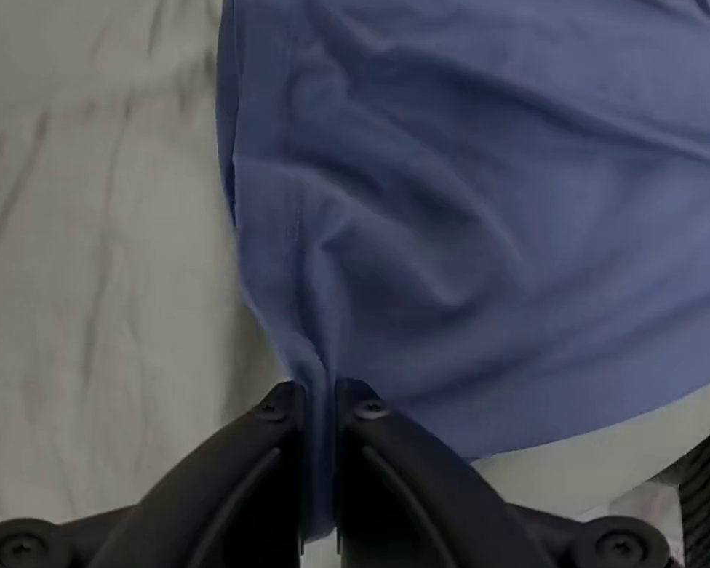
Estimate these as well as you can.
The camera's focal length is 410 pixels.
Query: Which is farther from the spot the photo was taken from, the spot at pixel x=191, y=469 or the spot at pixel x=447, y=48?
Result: the spot at pixel x=447, y=48
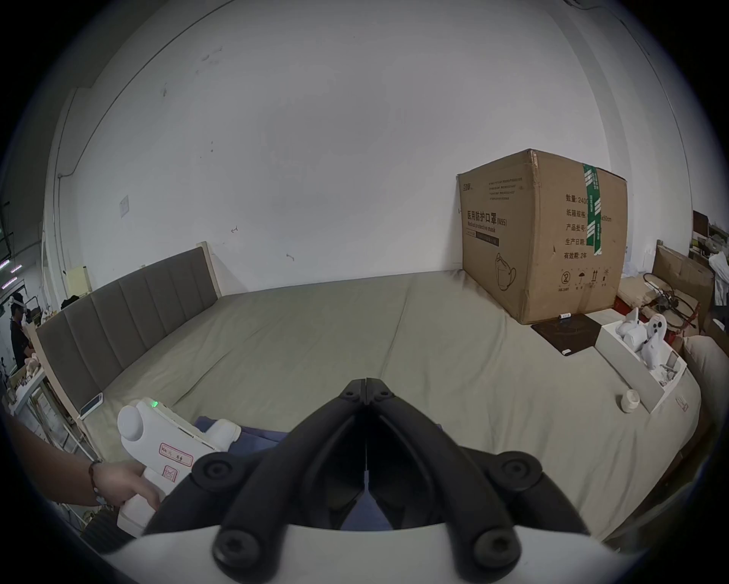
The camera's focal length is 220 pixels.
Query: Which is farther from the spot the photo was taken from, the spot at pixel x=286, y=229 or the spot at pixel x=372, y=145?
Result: the spot at pixel x=286, y=229
